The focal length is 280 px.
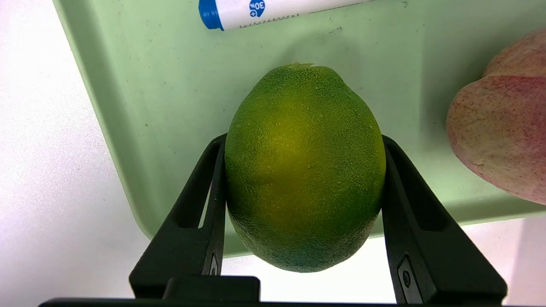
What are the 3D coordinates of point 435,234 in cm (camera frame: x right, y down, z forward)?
(4.8, 2.3, 8.3)

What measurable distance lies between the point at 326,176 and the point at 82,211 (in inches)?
5.48

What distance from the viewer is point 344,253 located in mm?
106

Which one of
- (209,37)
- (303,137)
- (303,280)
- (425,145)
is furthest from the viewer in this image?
(303,280)

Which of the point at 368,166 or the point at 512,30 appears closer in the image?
the point at 368,166

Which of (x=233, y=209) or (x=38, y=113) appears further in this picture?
(x=38, y=113)

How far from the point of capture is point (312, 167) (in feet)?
0.312

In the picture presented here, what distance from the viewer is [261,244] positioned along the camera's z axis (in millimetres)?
107

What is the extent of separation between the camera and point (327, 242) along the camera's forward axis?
0.326 feet

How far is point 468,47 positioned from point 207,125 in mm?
135

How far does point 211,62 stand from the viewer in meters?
0.130

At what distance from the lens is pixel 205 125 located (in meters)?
0.140

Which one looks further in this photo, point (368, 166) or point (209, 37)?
point (209, 37)

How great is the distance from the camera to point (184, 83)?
0.436ft

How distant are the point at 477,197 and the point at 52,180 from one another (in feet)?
0.790

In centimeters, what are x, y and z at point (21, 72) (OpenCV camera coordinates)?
(-11.7, -3.9, 12.8)

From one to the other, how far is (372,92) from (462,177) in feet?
0.253

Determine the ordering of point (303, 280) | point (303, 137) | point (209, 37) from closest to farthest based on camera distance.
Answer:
point (303, 137), point (209, 37), point (303, 280)

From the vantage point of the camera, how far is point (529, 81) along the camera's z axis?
0.100m

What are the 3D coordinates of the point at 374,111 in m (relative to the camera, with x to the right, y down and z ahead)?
(0.051, -0.024, 0.144)

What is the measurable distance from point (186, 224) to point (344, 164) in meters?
0.057

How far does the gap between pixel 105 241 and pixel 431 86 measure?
200mm

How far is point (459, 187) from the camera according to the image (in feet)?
0.534
